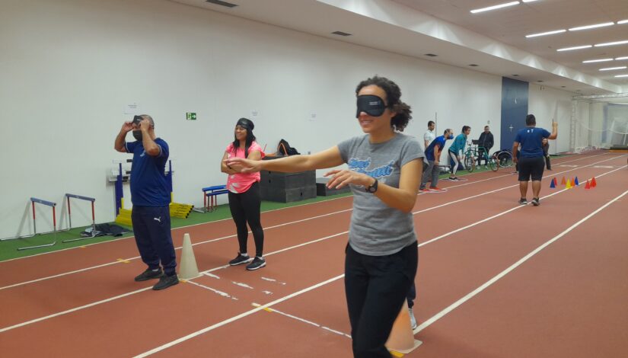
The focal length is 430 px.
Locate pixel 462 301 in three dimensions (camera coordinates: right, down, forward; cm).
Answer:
(143, 118, 412)

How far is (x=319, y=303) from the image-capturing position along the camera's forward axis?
4.11 m

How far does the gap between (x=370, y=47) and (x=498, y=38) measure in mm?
5198

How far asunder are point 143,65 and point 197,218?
10.5 feet

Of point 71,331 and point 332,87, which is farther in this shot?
point 332,87

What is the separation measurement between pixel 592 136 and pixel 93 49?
126 ft

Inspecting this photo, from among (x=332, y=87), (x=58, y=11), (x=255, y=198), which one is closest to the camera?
(x=255, y=198)

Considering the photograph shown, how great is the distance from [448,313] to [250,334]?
1773mm

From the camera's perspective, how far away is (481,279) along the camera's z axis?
4.71 meters

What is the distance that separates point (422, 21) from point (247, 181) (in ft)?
30.2

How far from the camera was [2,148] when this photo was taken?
268 inches

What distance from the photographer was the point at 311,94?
12.2 m

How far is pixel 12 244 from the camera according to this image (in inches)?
260

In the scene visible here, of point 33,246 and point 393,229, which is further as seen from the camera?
point 33,246

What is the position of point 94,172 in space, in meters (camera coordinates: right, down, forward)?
(-4.05, -0.12, 7.88)

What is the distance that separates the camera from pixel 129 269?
17.4 feet

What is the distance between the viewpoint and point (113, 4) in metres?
7.95

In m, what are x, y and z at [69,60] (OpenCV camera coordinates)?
(-4.26, -2.06, 7.45)

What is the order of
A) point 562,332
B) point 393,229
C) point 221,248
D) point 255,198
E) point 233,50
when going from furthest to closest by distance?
point 233,50
point 221,248
point 255,198
point 562,332
point 393,229

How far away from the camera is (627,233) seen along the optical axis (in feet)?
22.1

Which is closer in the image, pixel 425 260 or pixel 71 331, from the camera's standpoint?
pixel 71 331

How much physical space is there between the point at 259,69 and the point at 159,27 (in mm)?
2649

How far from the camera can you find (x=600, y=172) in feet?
54.0
